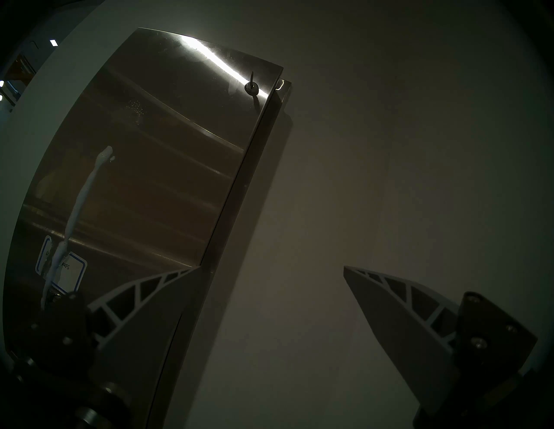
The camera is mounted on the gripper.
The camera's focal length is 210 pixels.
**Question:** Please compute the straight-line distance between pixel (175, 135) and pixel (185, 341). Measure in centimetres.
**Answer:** About 29.9 centimetres

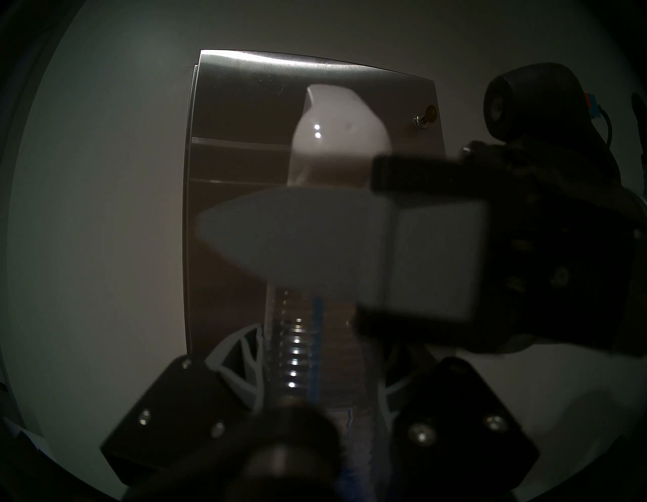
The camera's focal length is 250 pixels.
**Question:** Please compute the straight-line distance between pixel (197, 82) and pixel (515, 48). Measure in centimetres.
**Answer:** About 68.2 centimetres

